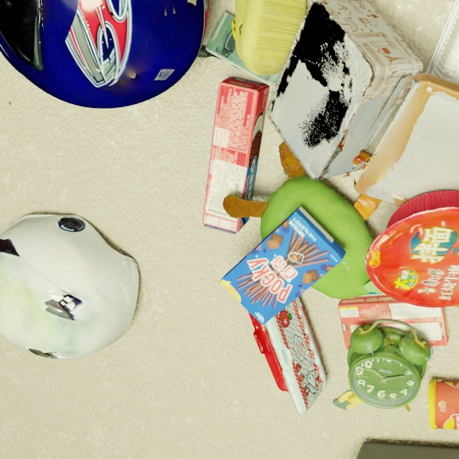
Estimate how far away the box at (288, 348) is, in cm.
90.5
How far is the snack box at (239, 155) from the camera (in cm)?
83.6
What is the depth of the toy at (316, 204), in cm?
82.7
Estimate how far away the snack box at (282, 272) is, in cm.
78.9
